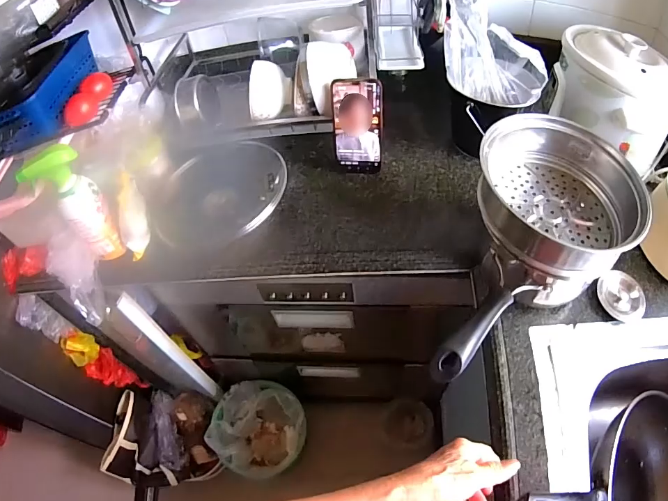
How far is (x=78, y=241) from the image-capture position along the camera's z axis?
25.45 inches

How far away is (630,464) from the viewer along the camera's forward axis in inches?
20.69

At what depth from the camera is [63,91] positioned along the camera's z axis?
2.040ft

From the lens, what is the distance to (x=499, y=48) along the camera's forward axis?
0.63 m

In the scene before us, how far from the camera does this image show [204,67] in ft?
2.95

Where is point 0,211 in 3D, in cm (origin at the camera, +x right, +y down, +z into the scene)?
(-56.2, -9.1, 56.2)

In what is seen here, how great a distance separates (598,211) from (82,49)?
0.91 m

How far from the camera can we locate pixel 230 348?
3.410 ft

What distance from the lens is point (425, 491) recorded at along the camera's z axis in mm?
307

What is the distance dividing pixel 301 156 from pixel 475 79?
12.86 inches

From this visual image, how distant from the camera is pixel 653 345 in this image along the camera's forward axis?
1.598 ft

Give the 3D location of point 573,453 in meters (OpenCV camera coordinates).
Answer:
(0.296, 0.239, 0.421)

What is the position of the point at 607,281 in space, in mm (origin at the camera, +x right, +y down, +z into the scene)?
(394, 32, 526)

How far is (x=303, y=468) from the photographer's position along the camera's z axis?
4.240ft
